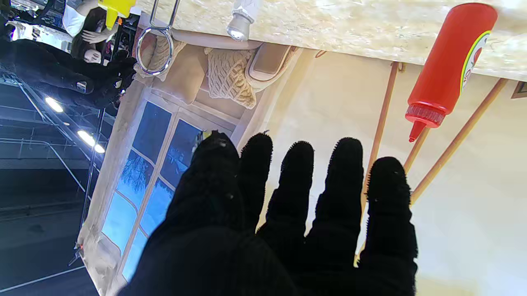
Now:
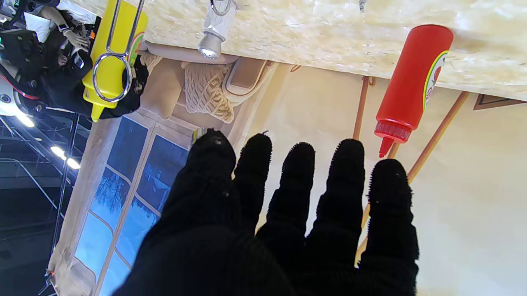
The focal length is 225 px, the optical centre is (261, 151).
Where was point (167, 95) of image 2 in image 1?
[190, 81]
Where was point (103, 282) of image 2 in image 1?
[128, 256]
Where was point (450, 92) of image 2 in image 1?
[486, 79]
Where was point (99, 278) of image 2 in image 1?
[124, 252]
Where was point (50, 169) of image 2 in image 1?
[78, 153]
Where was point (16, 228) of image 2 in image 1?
[47, 206]
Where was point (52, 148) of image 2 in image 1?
[79, 132]
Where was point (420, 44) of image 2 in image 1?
[461, 24]
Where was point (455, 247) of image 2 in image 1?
[482, 240]
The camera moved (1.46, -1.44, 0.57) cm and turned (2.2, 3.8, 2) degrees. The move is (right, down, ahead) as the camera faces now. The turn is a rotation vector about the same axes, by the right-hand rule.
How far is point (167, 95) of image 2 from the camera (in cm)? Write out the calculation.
Same point in image 1: (190, 81)
Lens distortion: small
With the camera's turn undone = (190, 81) rotated by (-2.2, -3.8, -2) degrees = (172, 92)
Shift in x = 172 - 167 = 5 px, too small to triangulate
Estimated depth ~ 73.5 cm
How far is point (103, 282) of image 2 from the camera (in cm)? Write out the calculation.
Same point in image 1: (128, 256)
Lens distortion: small
With the camera's turn undone = (128, 256) rotated by (-2.2, -3.8, -2) degrees = (108, 277)
Shift in x = 108 - 103 = 5 px, too small to triangulate
Estimated depth ~ 71.7 cm
